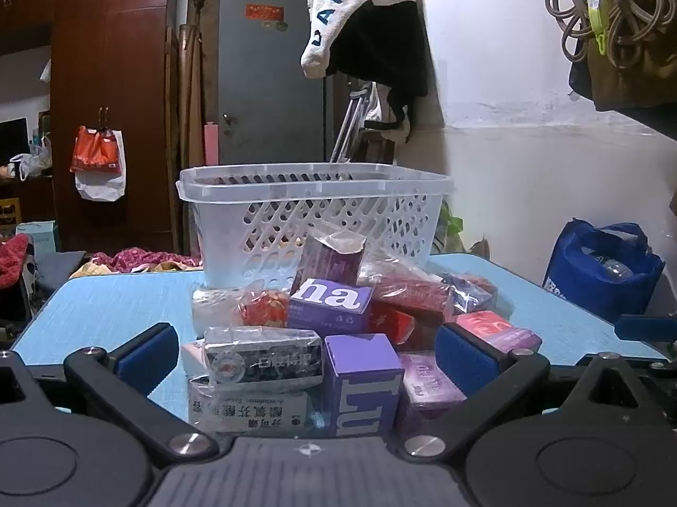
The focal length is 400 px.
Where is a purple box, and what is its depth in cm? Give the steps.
Pixel: (363, 373)
Opposite edges: (323, 386), (401, 384)
Size in the image = sqrt((401 - 323)^2 + (386 - 384)^2) = 78 px
Actual size: about 4.3 cm
Distance from the camera = focal length * actual size / size in the image = 400 * 4.3 / 78 = 22.1 cm
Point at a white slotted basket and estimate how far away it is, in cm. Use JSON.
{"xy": [253, 215], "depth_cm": 34.3}
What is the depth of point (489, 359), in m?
0.10
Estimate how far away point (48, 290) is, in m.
1.06
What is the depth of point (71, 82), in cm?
201.8
